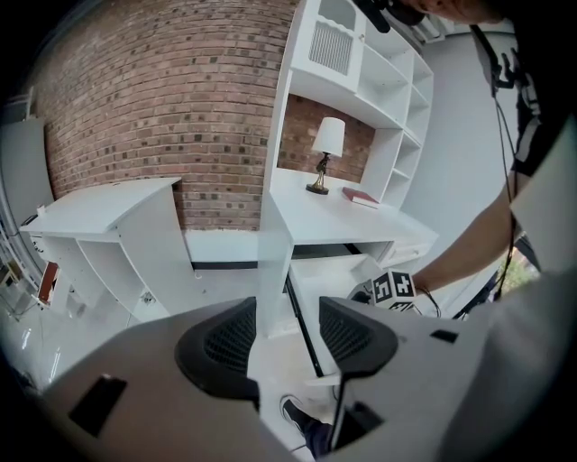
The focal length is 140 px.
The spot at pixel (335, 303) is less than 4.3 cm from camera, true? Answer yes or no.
No

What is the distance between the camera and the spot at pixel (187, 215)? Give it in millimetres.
821 mm

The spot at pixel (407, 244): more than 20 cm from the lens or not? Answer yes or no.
Yes

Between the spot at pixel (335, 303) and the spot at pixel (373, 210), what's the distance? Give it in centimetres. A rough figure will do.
74 cm

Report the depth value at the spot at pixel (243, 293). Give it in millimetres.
961 mm

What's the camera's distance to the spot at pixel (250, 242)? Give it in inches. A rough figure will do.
41 in

